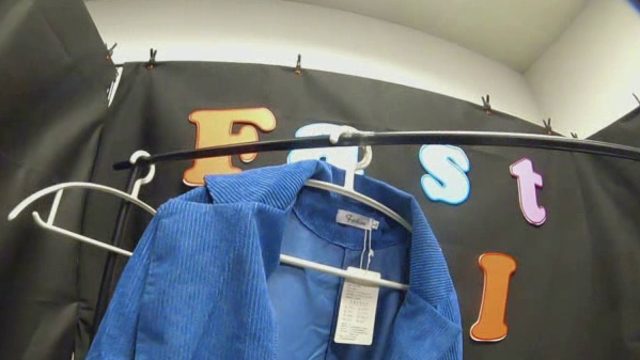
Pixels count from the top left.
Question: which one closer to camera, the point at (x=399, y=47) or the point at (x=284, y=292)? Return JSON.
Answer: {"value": "point at (x=284, y=292)"}

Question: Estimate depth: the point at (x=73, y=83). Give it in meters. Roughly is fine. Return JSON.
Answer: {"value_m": 0.76}

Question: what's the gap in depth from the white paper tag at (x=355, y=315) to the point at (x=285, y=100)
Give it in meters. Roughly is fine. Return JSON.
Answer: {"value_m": 0.77}

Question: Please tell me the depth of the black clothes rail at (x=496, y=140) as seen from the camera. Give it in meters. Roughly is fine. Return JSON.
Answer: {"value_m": 0.37}

